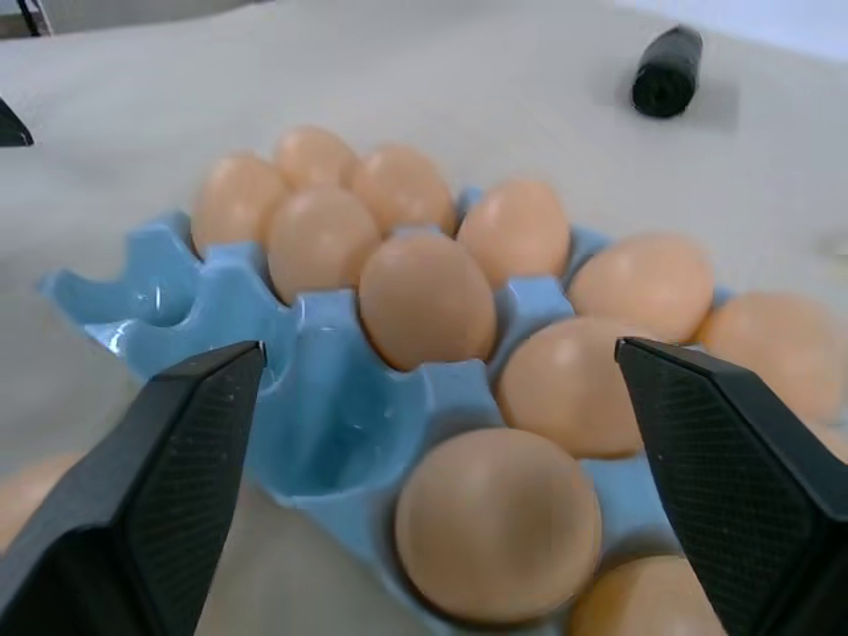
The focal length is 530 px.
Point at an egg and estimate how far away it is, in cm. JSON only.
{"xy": [497, 524], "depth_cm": 10.3}
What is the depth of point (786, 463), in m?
0.06
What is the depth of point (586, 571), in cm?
10.6
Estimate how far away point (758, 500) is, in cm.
6.2
